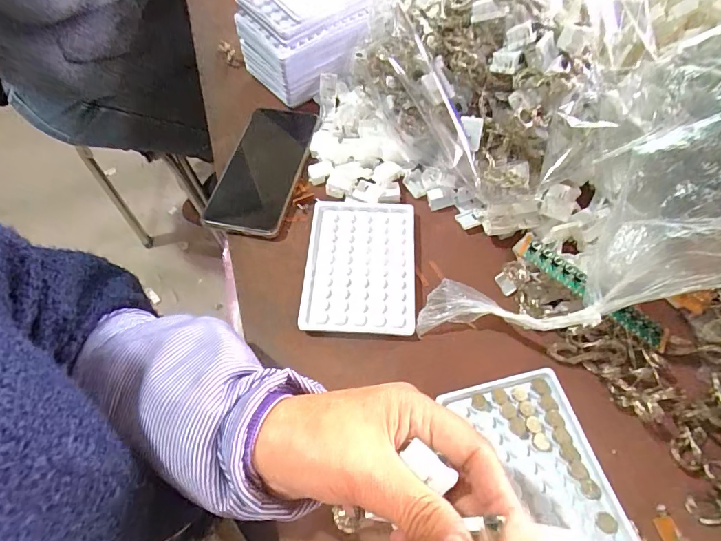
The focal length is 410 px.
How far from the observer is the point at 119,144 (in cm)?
78.9

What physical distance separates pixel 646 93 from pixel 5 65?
0.884 meters

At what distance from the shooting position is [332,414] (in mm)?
209

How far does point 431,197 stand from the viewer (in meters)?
0.399

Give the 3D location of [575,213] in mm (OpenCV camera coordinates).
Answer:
(190, -51, 360)

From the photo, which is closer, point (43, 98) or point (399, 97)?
point (399, 97)

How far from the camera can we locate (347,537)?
267 mm

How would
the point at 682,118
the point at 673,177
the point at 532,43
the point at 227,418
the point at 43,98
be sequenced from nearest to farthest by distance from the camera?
the point at 227,418 < the point at 673,177 < the point at 682,118 < the point at 532,43 < the point at 43,98

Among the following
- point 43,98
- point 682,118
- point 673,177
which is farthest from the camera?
point 43,98

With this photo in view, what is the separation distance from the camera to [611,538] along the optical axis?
10.28 inches

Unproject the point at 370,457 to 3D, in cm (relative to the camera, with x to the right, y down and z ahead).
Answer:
(0.5, 8.9, 19.4)

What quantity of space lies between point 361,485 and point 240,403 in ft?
0.255

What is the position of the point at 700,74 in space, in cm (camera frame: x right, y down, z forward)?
(23.8, -13.7, 28.5)

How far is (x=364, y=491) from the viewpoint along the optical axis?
18.7cm

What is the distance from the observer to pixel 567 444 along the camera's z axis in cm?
28.8

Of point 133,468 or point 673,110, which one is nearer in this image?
point 133,468

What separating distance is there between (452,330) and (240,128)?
321 millimetres

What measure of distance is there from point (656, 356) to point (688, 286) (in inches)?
3.10

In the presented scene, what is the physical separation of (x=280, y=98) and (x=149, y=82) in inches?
16.88

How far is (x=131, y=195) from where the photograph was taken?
1.494 meters

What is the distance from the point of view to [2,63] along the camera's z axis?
25.77 inches

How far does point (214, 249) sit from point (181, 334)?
111.7 centimetres

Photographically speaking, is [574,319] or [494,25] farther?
[494,25]
